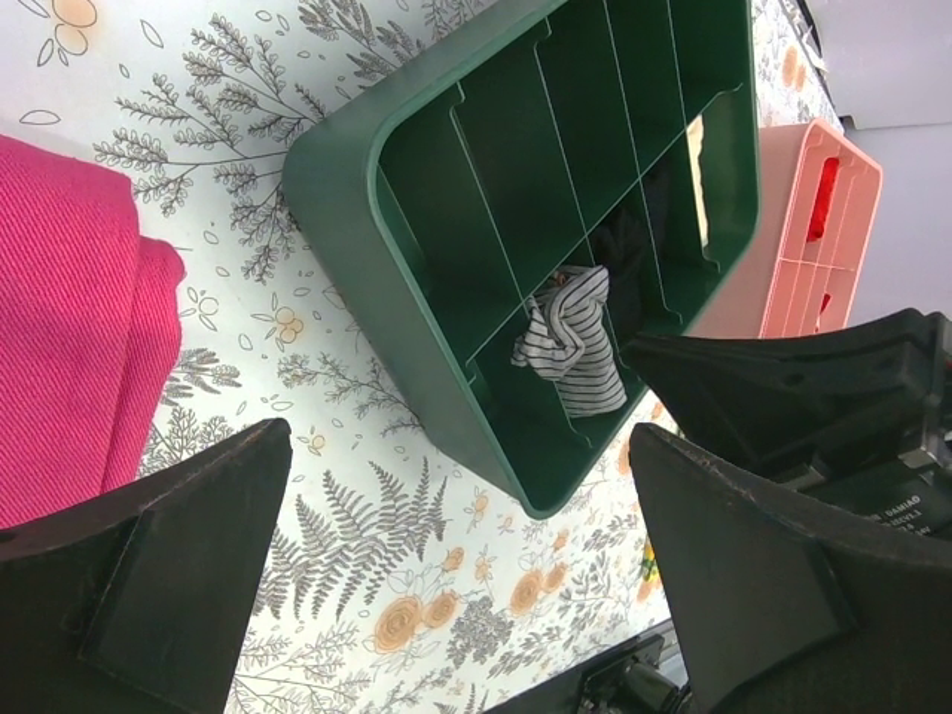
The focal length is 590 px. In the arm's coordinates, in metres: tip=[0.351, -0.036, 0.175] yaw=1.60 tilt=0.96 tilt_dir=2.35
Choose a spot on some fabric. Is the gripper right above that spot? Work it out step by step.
Fabric: pixel (87, 286)
Going straight down, the gripper lands at: (205, 332)
Gap right in the picture ~ -0.052 m
Gap up in the picture ~ 0.032 m
Picture right, in the arm's axes = (cos(yaw), sin(yaw)) = (cos(1.60), sin(1.60)) = (-0.029, 1.000)
Picture up, in the arm's axes = (-sin(yaw), cos(yaw)) = (-1.000, -0.029)
Move = gap right * picture right + gap up * picture up = -0.052 * (-0.029, 1.000) + 0.032 * (-1.000, -0.029) = (-0.030, -0.053) m
New position = tip + move = (0.351, -0.036) + (-0.030, -0.053) = (0.321, -0.089) m
Length of the move = sqrt((-0.030)**2 + (-0.053)**2) = 0.061 m
Lined up (within 0.02 m)? 0.061 >= 0.02, so no
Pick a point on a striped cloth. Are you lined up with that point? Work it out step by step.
Striped cloth: pixel (567, 345)
Going straight down, the gripper lands at: (205, 332)
Gap right in the picture ~ 0.159 m
Gap up in the picture ~ -0.021 m
Picture right, in the arm's axes = (cos(yaw), sin(yaw)) = (cos(1.60), sin(1.60)) = (-0.029, 1.000)
Picture up, in the arm's axes = (-sin(yaw), cos(yaw)) = (-1.000, -0.029)
Move = gap right * picture right + gap up * picture up = 0.159 * (-0.029, 1.000) + (-0.021) * (-1.000, -0.029) = (0.016, 0.160) m
New position = tip + move = (0.351, -0.036) + (0.016, 0.160) = (0.367, 0.124) m
Length of the move = sqrt(0.016**2 + 0.160**2) = 0.161 m
Lined up (within 0.02 m)? 0.161 >= 0.02, so no
